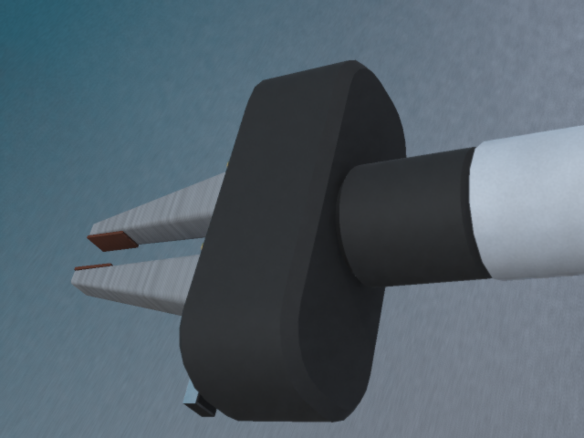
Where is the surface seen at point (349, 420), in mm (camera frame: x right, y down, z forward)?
(113, 392, 1650)

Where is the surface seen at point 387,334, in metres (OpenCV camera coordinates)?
(0.203, 0.245, 1.800)

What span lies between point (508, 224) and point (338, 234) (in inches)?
2.15

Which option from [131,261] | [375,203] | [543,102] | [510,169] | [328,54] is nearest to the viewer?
[510,169]

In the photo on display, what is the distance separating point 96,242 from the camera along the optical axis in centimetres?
34.3

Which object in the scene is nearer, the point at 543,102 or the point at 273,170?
the point at 273,170

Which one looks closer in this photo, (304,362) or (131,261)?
(304,362)

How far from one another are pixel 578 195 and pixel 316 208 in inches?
3.01

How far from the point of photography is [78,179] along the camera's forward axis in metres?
2.13

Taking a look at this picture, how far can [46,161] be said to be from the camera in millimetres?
2183

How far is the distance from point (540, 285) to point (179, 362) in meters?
0.82

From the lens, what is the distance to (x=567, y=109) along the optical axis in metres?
2.37

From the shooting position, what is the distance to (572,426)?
64.83 inches

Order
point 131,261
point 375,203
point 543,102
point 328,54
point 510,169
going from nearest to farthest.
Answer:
1. point 510,169
2. point 375,203
3. point 131,261
4. point 543,102
5. point 328,54

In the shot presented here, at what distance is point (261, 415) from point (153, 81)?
2253mm

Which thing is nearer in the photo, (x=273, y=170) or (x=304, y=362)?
(x=304, y=362)

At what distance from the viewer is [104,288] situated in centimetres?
31.8

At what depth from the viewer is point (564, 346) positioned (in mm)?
1784

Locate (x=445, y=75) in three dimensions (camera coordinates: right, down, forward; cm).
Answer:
(45.0, -42.0, 247.7)

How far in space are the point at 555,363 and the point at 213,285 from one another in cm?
162.3

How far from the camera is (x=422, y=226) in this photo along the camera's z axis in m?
0.25

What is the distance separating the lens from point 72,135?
7.406 ft

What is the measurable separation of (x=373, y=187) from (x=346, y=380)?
0.06 m
